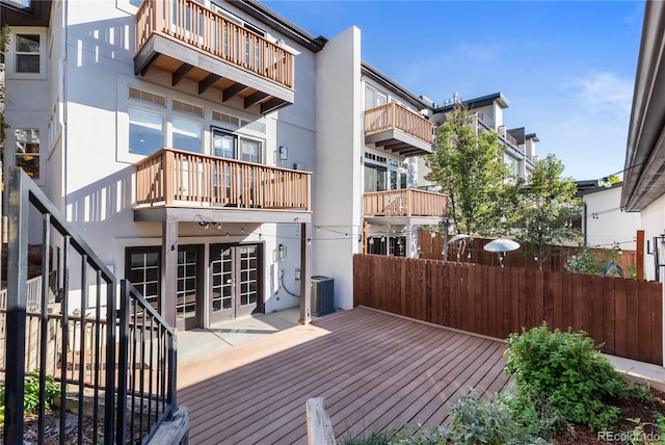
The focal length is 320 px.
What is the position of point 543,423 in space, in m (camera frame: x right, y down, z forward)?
(2.17, 2.06, 3.26)

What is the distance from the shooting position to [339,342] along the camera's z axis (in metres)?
6.89

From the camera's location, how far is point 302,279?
27.2ft

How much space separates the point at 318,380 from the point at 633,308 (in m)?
5.66

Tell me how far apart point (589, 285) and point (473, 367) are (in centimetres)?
277

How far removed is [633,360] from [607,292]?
3.83 feet

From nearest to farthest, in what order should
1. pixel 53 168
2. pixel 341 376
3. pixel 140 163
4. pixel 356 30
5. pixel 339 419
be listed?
pixel 339 419, pixel 341 376, pixel 140 163, pixel 53 168, pixel 356 30

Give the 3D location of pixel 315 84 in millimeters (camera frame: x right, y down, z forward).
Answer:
(-579, -4652, 10750)

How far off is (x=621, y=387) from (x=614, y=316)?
2.59m

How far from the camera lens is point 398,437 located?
326cm

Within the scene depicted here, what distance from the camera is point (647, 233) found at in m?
8.73

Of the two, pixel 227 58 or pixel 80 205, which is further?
pixel 227 58

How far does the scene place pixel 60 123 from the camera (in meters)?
6.18

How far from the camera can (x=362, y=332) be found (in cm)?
752

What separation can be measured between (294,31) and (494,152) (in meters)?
8.53

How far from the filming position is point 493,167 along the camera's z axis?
41.0ft

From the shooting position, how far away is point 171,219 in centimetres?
589

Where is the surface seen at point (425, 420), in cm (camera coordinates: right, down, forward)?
(122, 259, 417)

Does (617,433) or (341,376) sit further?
(341,376)

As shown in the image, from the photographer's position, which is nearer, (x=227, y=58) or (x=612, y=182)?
(x=612, y=182)

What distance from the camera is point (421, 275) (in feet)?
27.5

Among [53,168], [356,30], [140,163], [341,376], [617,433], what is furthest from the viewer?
[356,30]

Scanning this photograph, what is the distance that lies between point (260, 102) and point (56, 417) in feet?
24.8
